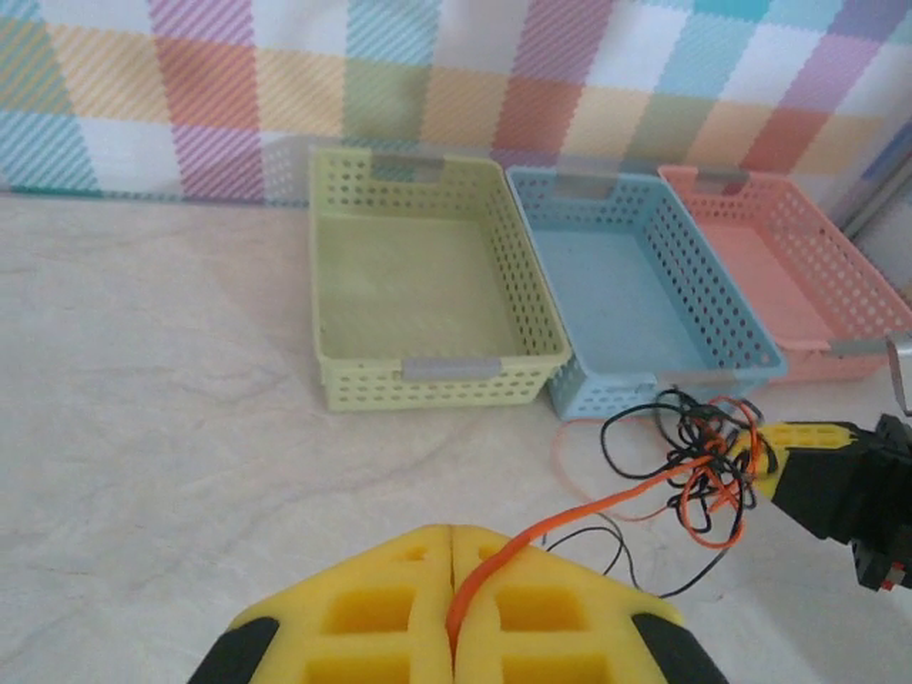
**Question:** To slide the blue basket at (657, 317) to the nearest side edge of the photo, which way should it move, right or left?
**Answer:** Right.

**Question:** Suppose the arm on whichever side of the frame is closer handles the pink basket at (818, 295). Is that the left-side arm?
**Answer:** No.

